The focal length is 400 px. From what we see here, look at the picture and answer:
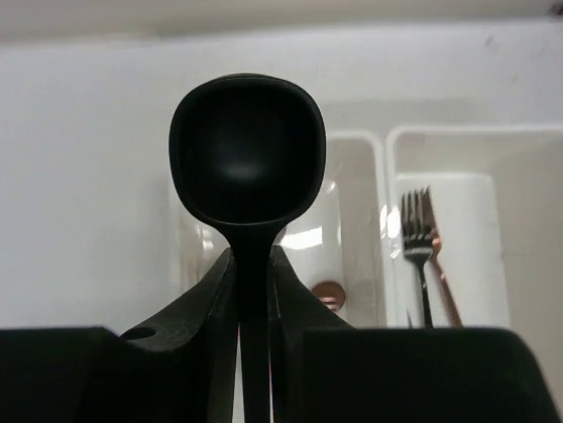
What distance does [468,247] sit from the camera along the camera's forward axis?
0.36 meters

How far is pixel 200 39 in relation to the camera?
37.2 cm

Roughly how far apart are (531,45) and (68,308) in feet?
1.64

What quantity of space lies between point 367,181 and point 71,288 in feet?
0.84

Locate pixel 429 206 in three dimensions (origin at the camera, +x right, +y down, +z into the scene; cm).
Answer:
(12.6, -0.4, 34.5)

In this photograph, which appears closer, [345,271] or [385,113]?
[345,271]

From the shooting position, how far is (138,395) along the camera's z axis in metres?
0.05

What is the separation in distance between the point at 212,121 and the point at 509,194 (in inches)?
12.47

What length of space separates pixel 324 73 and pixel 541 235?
0.754ft

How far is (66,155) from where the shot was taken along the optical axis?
13.59 inches

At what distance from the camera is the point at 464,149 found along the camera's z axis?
1.024ft

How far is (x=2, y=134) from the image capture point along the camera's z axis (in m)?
0.34

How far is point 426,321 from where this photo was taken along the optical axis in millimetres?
340

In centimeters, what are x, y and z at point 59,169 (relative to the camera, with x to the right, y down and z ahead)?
(-19.6, -3.7, 34.3)

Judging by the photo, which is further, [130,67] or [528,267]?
[130,67]

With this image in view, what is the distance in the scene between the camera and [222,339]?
0.09 metres

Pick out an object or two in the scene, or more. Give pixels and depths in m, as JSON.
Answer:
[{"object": "fork", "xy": [417, 231], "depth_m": 0.339}, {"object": "black spoon", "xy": [245, 155], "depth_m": 0.127}]

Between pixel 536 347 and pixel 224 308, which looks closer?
pixel 224 308
